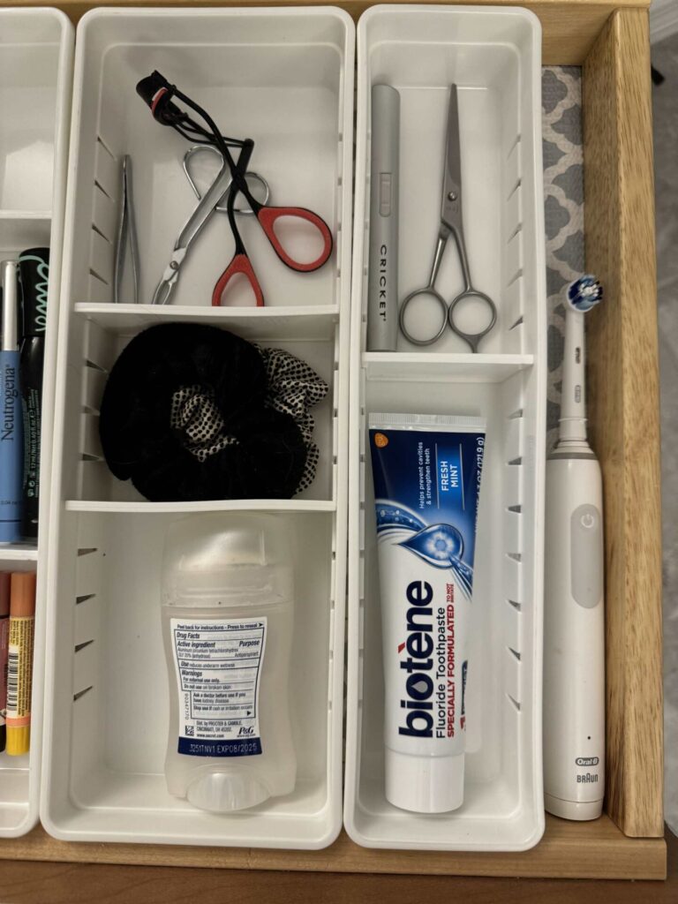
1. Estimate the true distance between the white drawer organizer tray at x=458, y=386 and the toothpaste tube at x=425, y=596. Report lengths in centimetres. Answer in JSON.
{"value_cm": 10.4}
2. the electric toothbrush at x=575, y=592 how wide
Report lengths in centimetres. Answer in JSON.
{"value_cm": 2.4}
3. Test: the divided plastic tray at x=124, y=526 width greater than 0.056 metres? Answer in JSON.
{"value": true}
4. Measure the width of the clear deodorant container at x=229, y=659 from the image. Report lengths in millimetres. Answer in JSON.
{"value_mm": 52}
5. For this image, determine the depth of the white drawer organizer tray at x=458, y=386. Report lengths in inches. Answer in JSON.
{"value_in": 17.9}
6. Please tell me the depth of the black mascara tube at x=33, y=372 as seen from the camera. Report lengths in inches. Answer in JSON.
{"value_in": 17.0}
